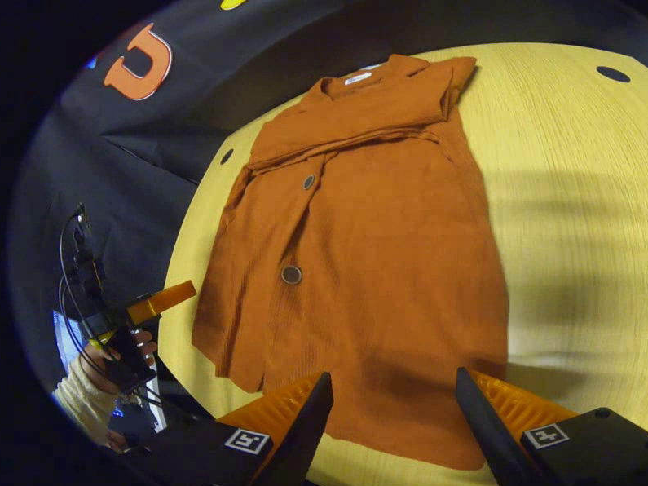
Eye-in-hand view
Pixel (320, 303) or pixel (447, 442), farther from camera?
(A) pixel (447, 442)
(B) pixel (320, 303)
(B) pixel (320, 303)
Work out which of pixel (308, 163) and pixel (531, 243) is closer to the camera.
(A) pixel (531, 243)
(B) pixel (308, 163)
(A) pixel (531, 243)
Of pixel (411, 177) and pixel (247, 438), which lies nearer to the camera?
(A) pixel (247, 438)
(B) pixel (411, 177)
(A) pixel (247, 438)
